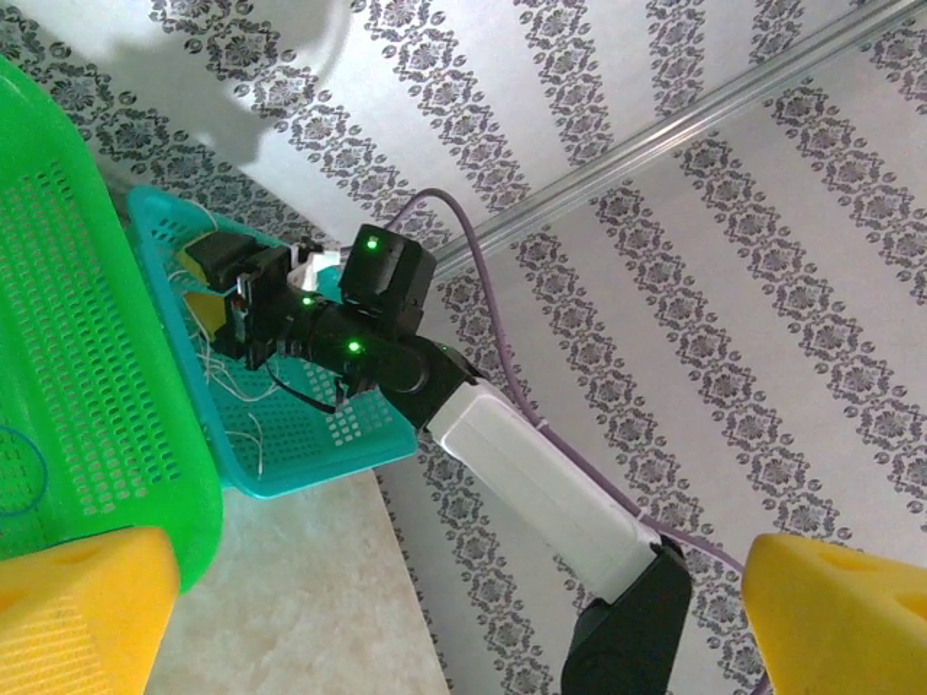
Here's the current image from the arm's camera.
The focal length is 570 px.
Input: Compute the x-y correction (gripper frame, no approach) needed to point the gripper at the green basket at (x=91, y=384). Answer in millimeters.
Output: 245 to the left, then 113 down
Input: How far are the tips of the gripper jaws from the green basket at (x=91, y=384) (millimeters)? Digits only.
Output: 374
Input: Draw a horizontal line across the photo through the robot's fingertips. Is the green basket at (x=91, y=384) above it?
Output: yes
